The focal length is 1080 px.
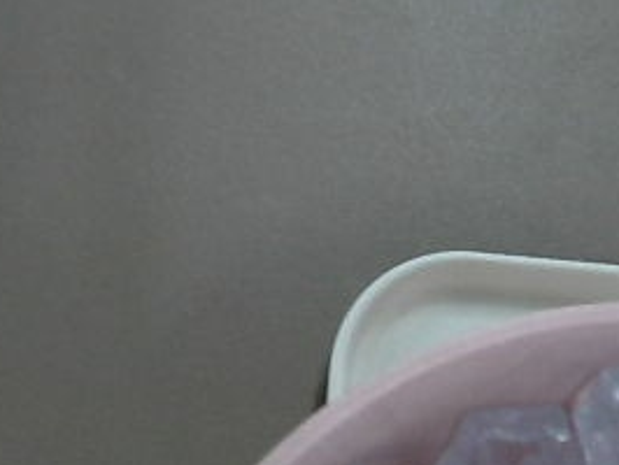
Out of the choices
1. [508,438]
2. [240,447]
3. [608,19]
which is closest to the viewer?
[508,438]

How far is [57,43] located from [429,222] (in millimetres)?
120

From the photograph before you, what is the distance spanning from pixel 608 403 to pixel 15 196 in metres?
0.166

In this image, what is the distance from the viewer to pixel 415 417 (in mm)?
225

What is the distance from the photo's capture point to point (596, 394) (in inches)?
8.88

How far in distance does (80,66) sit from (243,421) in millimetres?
113

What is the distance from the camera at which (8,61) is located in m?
0.309

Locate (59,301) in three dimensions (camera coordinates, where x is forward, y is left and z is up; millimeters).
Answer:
(287, 67, -18)

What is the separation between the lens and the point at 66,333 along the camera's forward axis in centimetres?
28.5

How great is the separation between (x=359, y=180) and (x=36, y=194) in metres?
0.090

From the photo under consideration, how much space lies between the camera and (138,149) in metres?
0.302

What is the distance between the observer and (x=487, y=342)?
232 mm

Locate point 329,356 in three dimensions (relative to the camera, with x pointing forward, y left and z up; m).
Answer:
(0.286, -0.005, -0.033)

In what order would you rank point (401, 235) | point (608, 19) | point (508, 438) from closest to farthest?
point (508, 438)
point (401, 235)
point (608, 19)

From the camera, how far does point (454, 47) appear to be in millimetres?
317

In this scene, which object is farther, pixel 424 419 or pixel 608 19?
pixel 608 19

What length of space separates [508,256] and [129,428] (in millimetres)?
108

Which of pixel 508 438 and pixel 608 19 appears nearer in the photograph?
pixel 508 438

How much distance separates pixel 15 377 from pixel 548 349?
13.8 centimetres

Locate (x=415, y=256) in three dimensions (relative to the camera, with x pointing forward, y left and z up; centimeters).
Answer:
(29.6, -2.9, -0.7)

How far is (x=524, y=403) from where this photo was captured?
0.228 meters

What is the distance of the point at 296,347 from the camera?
0.286 metres

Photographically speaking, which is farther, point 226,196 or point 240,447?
point 226,196
